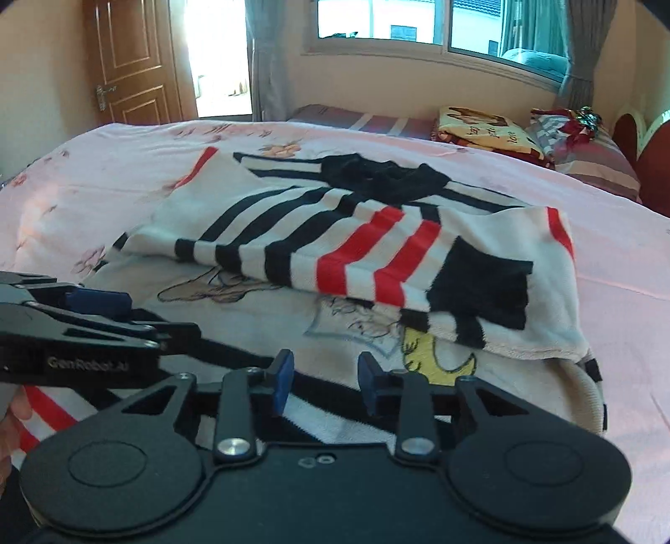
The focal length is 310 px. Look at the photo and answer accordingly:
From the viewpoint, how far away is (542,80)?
1.18 metres

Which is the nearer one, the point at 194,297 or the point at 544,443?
the point at 544,443

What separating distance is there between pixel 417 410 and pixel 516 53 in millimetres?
2557

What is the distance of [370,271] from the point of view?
0.707 feet

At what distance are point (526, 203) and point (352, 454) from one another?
360 millimetres

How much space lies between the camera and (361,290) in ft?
0.68

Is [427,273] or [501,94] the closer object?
[427,273]

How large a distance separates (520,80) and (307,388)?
1967mm

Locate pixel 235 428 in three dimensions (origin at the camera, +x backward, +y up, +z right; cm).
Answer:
(-6.4, -3.3, -2.1)

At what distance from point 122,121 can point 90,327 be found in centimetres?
230.4

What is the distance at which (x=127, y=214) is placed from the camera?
1.105ft

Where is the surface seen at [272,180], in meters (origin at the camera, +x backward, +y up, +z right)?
(-0.352, 0.124, -0.067)

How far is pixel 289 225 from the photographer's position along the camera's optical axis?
247mm

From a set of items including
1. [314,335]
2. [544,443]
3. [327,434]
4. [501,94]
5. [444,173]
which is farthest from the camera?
[501,94]

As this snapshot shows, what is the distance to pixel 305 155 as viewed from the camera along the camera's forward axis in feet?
1.38

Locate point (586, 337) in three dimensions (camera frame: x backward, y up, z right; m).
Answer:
(-0.181, -0.042, 0.204)

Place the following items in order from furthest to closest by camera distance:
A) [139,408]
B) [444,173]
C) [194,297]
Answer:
1. [444,173]
2. [194,297]
3. [139,408]

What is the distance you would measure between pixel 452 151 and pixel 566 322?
0.34 meters

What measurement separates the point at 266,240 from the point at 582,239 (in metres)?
0.35

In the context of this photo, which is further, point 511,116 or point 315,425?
point 511,116

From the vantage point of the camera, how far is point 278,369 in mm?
112

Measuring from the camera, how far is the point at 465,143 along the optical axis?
1074mm

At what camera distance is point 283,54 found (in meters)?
1.58
